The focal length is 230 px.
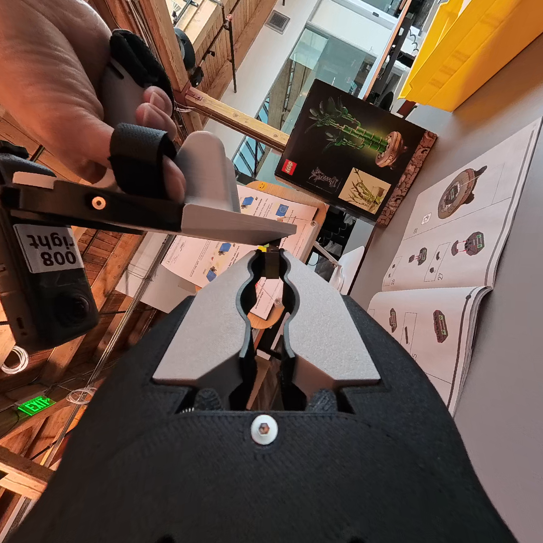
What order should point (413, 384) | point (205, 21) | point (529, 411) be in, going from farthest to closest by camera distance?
1. point (205, 21)
2. point (529, 411)
3. point (413, 384)

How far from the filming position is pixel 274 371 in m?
4.023

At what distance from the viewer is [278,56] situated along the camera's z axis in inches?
185.09

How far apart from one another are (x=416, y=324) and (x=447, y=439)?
24.5cm

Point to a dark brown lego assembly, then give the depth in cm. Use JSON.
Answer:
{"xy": [271, 268], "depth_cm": 13.1}

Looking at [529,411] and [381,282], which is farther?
[381,282]

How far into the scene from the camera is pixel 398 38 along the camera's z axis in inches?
86.43

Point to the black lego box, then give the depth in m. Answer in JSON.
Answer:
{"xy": [352, 152], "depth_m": 0.456}

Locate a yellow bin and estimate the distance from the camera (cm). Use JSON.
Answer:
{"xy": [476, 50], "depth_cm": 32.8}

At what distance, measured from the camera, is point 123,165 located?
10.8 centimetres

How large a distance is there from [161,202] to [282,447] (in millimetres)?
113

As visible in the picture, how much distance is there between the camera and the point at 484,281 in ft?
0.699

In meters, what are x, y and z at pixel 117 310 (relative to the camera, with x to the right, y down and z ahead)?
(-3.345, 0.838, 4.948)

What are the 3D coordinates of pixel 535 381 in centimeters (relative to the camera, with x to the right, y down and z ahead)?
(17.4, 7.2, 15.0)

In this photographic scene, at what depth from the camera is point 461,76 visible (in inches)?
14.45

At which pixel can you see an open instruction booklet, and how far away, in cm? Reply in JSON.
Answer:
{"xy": [458, 264], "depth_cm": 25.0}

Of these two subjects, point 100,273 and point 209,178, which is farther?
point 100,273

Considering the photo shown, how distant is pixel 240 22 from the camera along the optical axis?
14.389 feet

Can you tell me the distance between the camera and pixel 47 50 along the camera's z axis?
97 mm

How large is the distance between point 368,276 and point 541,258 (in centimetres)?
27.7

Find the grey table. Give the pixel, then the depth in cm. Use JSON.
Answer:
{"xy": [514, 382], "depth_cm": 16.0}

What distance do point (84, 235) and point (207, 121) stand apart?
3008 mm
